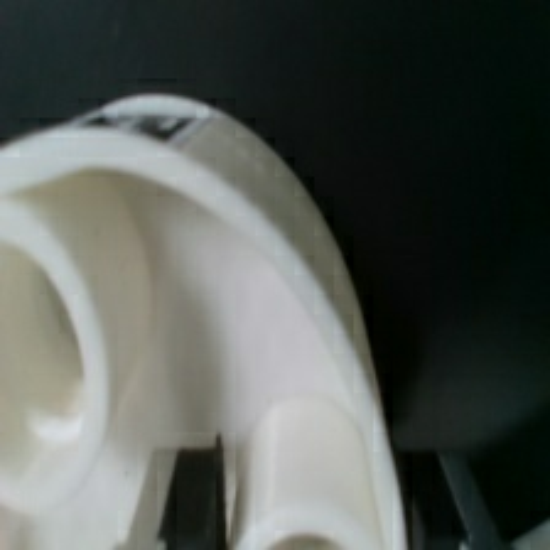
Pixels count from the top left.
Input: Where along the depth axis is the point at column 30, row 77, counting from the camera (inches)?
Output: 3.4 inches
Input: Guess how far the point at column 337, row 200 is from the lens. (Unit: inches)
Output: 3.4 inches
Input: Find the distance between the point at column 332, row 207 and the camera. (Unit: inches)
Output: 3.4 inches
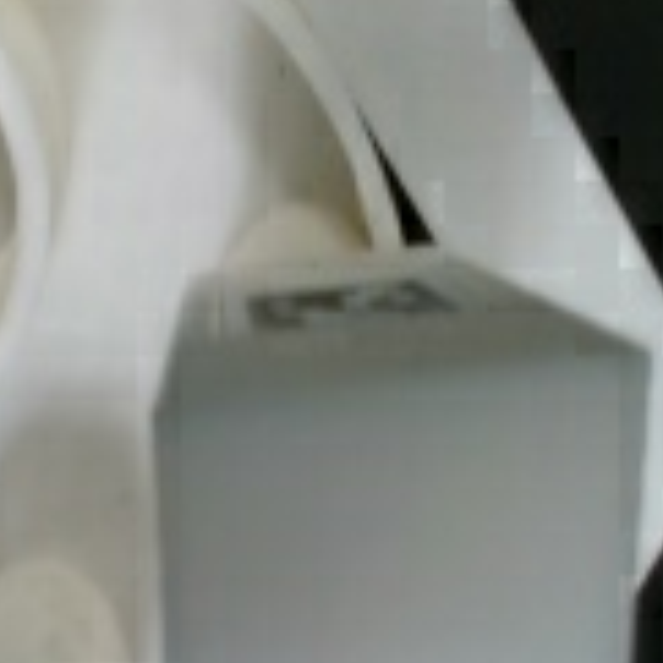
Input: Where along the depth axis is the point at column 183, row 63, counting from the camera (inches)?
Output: 5.2 inches
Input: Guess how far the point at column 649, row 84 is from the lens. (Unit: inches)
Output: 6.0 inches
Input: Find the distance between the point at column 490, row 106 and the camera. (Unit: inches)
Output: 4.7 inches
